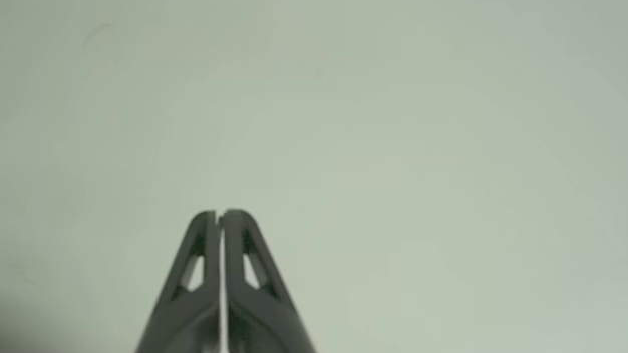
The spot at pixel [191, 123] and the spot at pixel [580, 307]: which one is nearer to the camera? Reply in plain English.

I'd say the spot at pixel [191, 123].

Which of the spot at pixel [316, 170] and the spot at pixel [176, 88] is at the front, depth-wise? Reply in plain English.

the spot at pixel [176, 88]

What depth does the camera see the spot at pixel [240, 104] at? Answer in centimeters. Reply in plain English.

Approximately 57 cm.

What distance separates the spot at pixel [395, 6] from the camera? Answer in centimeters. Reply in plain English.

That's 54 cm.

The spot at pixel [22, 3] — depth? Answer in centimeters. Reply in plain English.

Depth: 46 cm.

